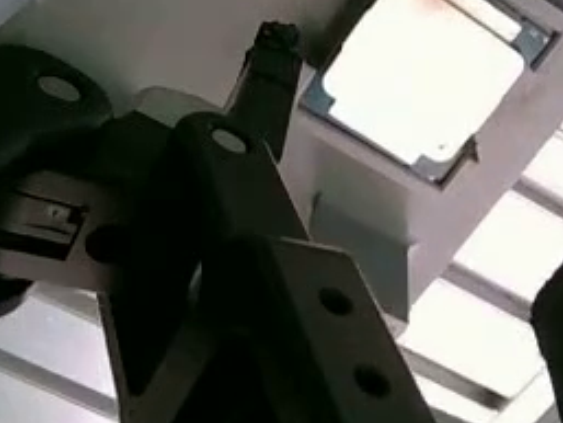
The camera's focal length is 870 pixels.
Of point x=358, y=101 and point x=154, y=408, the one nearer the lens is point x=154, y=408.
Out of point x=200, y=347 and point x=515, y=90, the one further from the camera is point x=515, y=90.
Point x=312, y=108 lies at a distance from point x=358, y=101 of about 13 mm.
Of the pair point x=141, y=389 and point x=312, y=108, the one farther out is point x=312, y=108.
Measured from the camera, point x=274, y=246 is 91 mm away.
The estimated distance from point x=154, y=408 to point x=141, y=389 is 5 mm.
